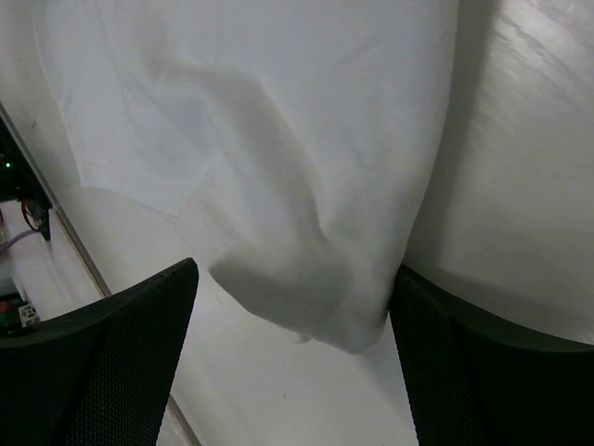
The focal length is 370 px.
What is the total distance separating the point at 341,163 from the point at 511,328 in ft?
0.26

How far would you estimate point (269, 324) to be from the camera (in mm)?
217

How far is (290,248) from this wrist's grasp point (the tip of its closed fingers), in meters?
0.008

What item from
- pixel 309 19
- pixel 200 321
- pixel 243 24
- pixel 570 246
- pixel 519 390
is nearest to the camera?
pixel 519 390

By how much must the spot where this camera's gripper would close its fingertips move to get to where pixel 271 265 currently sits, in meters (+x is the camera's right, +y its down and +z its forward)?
(-0.009, 0.000, 0.007)

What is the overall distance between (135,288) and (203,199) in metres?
0.09

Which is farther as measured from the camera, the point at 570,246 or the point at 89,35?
the point at 89,35

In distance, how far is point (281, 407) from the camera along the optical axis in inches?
9.33

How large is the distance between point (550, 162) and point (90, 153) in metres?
0.31

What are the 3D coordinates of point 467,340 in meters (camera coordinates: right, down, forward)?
(0.033, 0.025, 0.074)

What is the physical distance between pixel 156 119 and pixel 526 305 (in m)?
0.20

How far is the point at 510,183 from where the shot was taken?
0.11 meters

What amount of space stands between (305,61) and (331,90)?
1.6 centimetres

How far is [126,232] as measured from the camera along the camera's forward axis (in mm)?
327

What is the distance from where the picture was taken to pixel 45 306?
2.445 feet

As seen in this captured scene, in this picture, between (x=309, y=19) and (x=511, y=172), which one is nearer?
(x=511, y=172)

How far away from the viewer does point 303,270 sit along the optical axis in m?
0.15

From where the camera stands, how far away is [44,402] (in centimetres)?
6.3

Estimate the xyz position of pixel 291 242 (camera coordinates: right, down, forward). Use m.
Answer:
(-0.006, 0.009, 0.150)

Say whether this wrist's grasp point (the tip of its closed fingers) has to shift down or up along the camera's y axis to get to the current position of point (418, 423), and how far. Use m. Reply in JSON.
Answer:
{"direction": "down", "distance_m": 0.041}

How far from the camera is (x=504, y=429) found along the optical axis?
6.5 centimetres

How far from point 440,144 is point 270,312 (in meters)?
0.10

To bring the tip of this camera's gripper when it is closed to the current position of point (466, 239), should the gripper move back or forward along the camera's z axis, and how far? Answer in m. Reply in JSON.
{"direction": "back", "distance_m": 0.026}

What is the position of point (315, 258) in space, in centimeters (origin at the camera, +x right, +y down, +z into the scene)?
(0.4, 1.5, 14.7)

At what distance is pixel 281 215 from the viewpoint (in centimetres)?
15.3

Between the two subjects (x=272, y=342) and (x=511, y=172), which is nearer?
(x=511, y=172)

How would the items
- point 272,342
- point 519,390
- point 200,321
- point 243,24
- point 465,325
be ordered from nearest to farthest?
point 519,390, point 465,325, point 243,24, point 272,342, point 200,321
